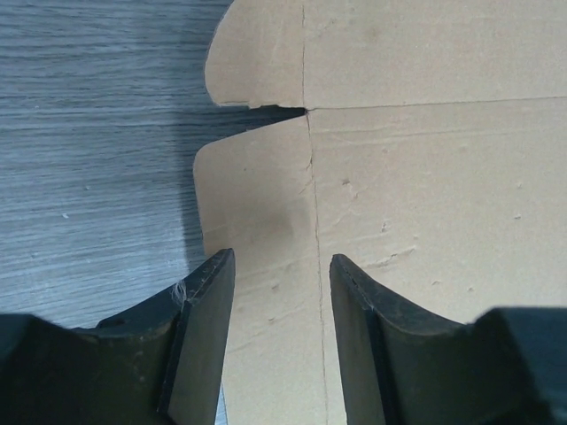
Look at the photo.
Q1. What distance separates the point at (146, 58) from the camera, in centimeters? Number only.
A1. 15.2

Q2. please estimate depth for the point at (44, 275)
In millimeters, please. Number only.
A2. 169

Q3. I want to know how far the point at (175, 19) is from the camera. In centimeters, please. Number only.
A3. 15.1

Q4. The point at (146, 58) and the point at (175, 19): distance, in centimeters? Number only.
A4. 2.1

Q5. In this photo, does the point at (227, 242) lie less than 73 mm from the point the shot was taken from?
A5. No

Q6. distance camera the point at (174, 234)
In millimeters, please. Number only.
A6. 187

